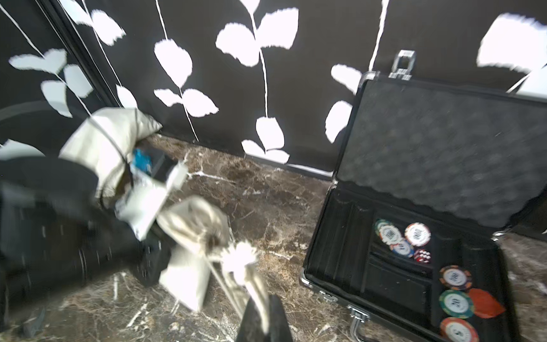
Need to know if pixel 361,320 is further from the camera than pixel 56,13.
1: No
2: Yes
1
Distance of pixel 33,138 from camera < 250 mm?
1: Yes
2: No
2
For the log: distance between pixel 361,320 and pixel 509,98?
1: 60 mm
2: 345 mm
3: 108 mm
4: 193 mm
2
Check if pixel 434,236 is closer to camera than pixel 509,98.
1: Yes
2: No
2
